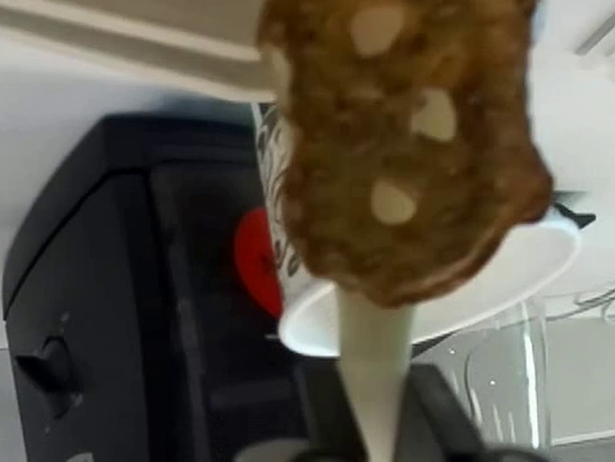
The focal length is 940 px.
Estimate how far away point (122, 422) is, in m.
0.329
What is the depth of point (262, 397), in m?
0.322
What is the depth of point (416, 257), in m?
0.140
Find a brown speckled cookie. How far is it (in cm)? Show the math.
Position in the image: (394, 14)
Endpoints: (282, 111), (525, 94)
Size in the image = sqrt((525 - 282)**2 + (111 - 94)**2) = 244 px
Actual size ~ 3.5 cm
Depth = focal length * actual size / size in the image = 940 * 3.5 / 244 = 13.5 cm
